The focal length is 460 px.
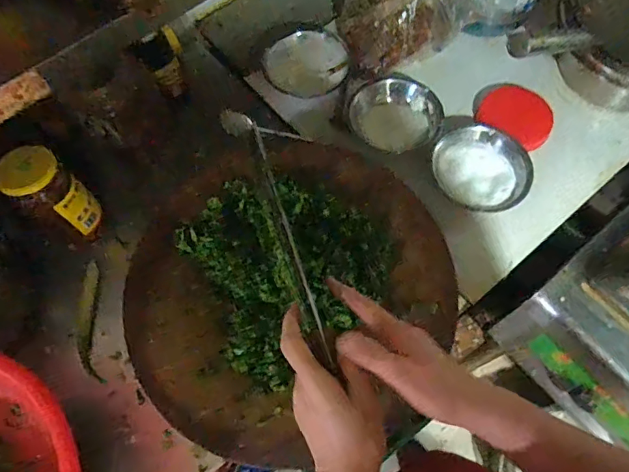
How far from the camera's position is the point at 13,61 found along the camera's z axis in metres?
0.642

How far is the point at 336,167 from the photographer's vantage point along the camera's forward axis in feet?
2.395

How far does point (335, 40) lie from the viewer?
87.7cm

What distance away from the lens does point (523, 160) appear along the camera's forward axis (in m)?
0.769

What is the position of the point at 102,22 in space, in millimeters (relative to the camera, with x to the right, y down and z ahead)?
(-331, -333, 723)

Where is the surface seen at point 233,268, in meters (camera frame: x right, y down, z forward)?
(-0.111, 0.044, 0.633)

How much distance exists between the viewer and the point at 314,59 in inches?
34.54

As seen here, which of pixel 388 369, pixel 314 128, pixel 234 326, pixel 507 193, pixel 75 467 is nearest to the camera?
pixel 388 369

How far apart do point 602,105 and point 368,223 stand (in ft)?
1.791

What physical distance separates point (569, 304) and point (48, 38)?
2.778 ft

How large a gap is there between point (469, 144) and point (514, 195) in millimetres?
115

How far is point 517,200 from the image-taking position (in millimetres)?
760

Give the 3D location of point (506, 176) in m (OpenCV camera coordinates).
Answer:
(0.319, -0.099, 0.771)

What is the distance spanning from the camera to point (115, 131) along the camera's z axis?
2.502ft

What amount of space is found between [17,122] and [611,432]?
1057mm

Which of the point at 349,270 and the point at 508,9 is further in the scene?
the point at 508,9

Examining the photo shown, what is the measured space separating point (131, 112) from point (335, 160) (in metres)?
0.353

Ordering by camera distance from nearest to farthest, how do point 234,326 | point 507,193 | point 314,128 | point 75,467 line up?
1. point 75,467
2. point 234,326
3. point 507,193
4. point 314,128

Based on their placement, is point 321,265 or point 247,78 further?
point 247,78

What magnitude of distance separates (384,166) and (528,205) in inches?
10.23

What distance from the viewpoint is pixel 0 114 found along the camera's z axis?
1.778 ft

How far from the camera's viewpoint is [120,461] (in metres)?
0.892
